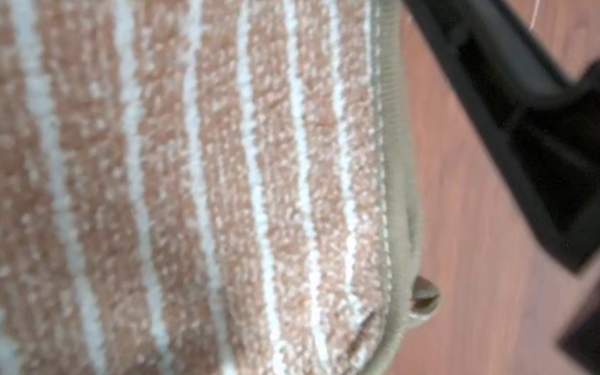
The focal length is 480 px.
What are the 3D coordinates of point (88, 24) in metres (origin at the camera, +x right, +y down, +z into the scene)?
(-0.036, -0.026, 0.075)

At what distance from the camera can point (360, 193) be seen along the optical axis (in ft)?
0.436

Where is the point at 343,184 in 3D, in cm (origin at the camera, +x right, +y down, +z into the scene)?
(1.0, -0.1, 12.8)

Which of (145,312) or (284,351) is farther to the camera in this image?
(284,351)

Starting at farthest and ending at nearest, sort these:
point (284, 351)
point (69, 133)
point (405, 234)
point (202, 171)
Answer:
point (405, 234)
point (284, 351)
point (202, 171)
point (69, 133)

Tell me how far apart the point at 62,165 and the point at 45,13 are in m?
0.025

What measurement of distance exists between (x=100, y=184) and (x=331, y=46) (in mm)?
60

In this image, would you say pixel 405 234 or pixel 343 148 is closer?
pixel 343 148

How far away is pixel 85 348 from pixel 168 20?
6.1 centimetres

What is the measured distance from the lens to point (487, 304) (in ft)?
0.818

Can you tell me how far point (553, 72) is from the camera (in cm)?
7.4

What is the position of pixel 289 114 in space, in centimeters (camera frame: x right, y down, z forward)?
(-0.3, -1.6, 11.0)

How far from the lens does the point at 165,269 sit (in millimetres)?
99

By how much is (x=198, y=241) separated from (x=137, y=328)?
0.066ft

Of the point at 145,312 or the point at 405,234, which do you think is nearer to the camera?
the point at 145,312

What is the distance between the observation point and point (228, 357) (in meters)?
0.112

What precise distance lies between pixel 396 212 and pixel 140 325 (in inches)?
3.02

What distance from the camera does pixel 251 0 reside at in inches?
3.77

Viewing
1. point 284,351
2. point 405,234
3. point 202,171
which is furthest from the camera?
point 405,234

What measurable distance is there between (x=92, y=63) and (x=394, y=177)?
0.088 metres

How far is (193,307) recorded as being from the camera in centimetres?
10.5

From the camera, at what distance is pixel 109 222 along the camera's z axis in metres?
0.089

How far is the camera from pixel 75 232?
8.4cm
